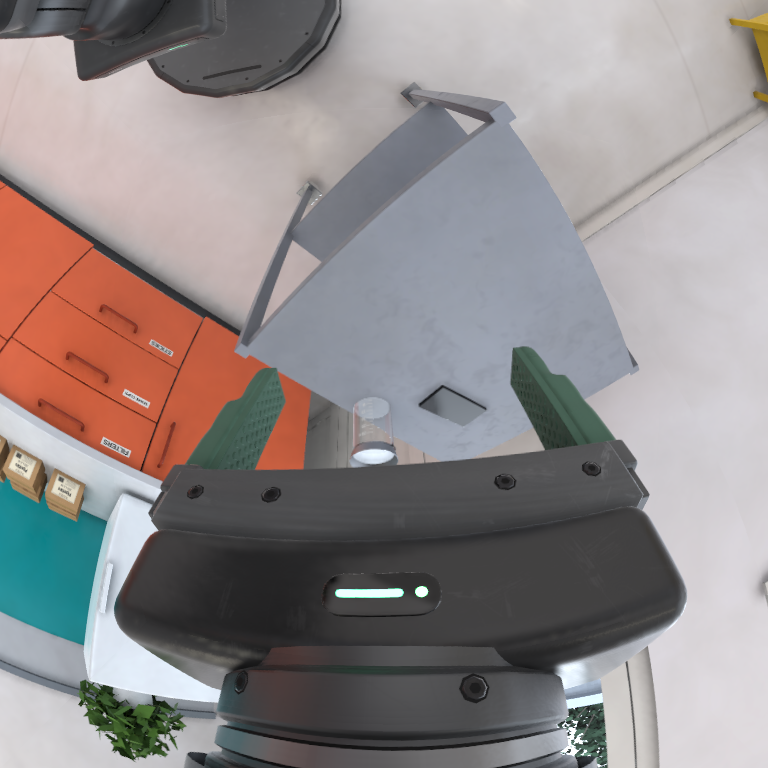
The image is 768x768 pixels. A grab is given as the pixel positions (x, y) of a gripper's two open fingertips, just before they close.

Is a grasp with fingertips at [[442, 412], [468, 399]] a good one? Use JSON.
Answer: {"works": false, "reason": "too_narrow"}

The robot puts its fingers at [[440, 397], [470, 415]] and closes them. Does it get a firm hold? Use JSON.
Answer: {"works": false, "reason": "too_narrow"}

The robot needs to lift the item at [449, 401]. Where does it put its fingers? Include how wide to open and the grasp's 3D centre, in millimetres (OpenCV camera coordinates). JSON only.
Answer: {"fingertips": [[439, 418], [469, 392]], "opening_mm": 88, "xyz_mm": [130, 41, 642]}

